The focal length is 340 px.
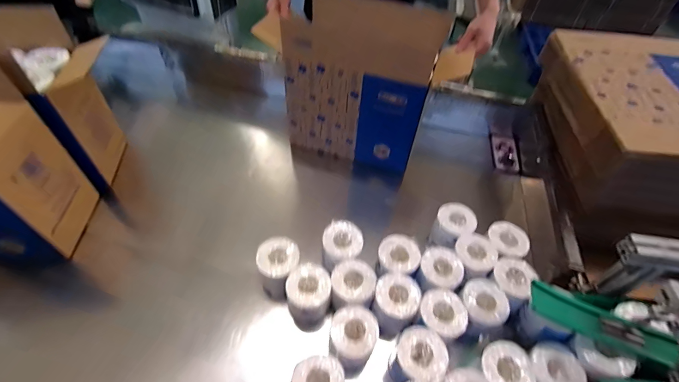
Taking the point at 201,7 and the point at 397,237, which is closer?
the point at 397,237

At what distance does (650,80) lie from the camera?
2.948 feet

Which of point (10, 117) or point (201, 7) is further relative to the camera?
point (201, 7)

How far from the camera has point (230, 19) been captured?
8.440ft

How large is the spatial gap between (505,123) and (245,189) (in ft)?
3.253

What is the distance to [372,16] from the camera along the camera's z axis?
84.7 cm

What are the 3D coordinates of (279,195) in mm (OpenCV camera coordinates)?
(-201, 16, 1154)

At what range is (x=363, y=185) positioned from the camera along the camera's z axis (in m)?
1.216

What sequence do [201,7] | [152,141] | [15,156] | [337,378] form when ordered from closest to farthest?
[337,378] < [15,156] < [152,141] < [201,7]

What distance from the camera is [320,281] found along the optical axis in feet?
2.464

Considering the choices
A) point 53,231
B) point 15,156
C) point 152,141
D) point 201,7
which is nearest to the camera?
point 15,156

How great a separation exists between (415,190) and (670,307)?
109.8 centimetres

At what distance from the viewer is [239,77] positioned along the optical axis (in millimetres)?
1822

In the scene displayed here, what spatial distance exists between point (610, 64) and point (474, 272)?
68.4 cm

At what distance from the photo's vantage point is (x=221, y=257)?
0.958 meters

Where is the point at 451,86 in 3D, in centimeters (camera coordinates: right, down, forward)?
(39.7, -36.8, 121.3)

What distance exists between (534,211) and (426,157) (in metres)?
0.605

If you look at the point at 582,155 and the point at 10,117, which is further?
the point at 582,155

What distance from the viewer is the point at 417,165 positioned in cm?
160.3

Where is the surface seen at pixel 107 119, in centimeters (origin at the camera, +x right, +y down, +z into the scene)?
(-68.5, -21.2, 101.6)

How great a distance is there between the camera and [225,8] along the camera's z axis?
8.204 feet

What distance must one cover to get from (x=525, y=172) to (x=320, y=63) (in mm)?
767

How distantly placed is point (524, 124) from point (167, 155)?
178.9cm
